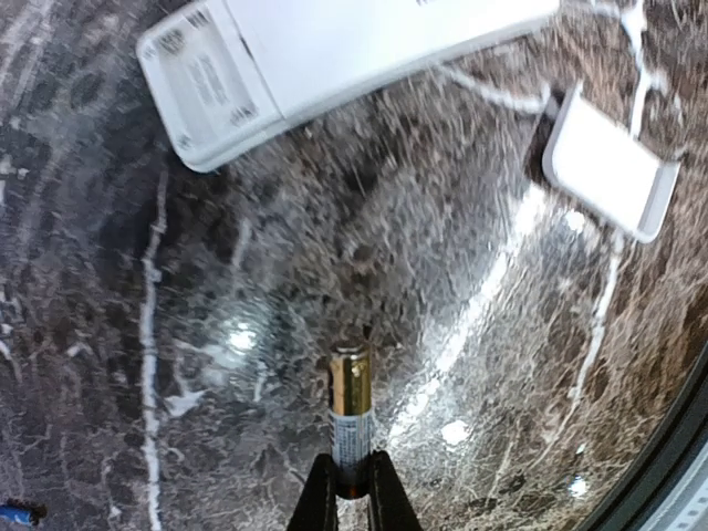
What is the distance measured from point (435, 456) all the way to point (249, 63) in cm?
15.2

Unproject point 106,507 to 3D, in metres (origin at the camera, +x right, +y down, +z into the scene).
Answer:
(-0.127, 0.128, 0.146)

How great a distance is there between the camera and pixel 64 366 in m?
0.134

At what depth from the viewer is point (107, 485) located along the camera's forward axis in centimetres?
14.3

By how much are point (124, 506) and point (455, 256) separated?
0.197 meters

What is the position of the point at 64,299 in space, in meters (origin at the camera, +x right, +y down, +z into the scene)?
(-0.117, 0.013, 0.129)

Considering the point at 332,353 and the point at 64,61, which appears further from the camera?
the point at 64,61

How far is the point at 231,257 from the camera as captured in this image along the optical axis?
12.4 cm

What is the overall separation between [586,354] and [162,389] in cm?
16.7

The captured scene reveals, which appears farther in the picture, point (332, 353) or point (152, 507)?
point (152, 507)

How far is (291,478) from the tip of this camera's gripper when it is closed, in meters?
0.059

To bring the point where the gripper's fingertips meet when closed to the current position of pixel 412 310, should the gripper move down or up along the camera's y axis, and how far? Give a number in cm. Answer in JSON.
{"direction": "up", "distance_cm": 4.0}

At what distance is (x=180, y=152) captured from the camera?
0.105m

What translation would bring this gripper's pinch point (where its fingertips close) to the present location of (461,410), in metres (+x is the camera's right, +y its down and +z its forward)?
(0.041, -0.001, 0.037)

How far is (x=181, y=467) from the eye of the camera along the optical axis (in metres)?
0.138

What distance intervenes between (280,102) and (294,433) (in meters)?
0.114

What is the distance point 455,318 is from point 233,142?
91mm

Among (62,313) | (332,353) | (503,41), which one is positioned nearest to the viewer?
(332,353)

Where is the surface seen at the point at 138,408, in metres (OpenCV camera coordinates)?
(-0.085, 0.059, 0.134)

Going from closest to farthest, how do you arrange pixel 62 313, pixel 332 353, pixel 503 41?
pixel 332 353 → pixel 503 41 → pixel 62 313

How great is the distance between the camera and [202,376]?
0.429ft

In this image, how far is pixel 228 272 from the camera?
12.4cm

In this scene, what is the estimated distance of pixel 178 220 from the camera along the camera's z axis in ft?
0.401

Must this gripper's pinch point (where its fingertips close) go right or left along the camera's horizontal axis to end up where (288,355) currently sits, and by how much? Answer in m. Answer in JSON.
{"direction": "left", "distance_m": 0.022}

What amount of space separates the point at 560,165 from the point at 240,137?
101 millimetres

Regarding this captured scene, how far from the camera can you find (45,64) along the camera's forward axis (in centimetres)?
11.3
